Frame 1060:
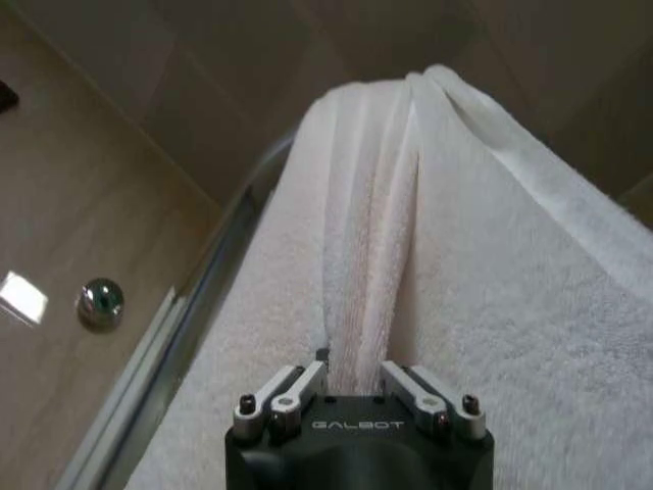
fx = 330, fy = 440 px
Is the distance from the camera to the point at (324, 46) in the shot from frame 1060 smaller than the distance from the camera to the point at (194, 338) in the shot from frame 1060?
No.
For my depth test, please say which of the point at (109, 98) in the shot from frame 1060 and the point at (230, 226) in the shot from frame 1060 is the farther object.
The point at (109, 98) in the shot from frame 1060.
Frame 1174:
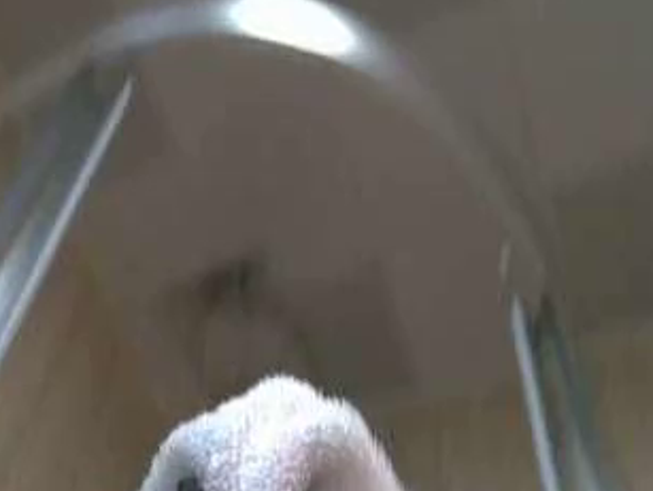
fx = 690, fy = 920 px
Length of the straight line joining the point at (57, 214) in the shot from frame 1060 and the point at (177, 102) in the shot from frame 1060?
39.9 cm.
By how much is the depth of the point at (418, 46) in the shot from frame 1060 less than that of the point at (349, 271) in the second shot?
52.8 cm.
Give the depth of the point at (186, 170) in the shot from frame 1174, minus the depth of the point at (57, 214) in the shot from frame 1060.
53.1 cm.
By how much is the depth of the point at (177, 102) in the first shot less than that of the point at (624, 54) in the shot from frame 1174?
24.0 cm.
